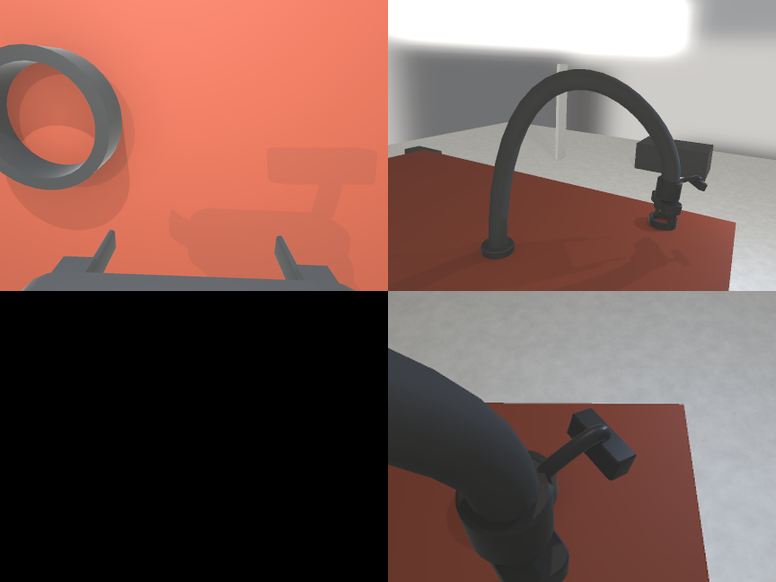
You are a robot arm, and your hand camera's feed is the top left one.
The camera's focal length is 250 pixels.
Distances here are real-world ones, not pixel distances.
Straight-line distance, the spot at pixel (133, 208) to the spot at pixel (37, 49): 128 millimeters.
Between the spot at pixel (48, 64) and the spot at pixel (179, 107), the distance is 83 millimeters.
For the spot at pixel (37, 49) versus the spot at pixel (126, 240), the deeper object is the spot at pixel (126, 240).
Of the spot at pixel (179, 107) and the spot at pixel (48, 64), the more remote from the camera is the spot at pixel (179, 107).
The depth at the spot at pixel (133, 208) is 201 millimeters.
The distance between the lens and the spot at pixel (383, 157) is 176 millimeters.
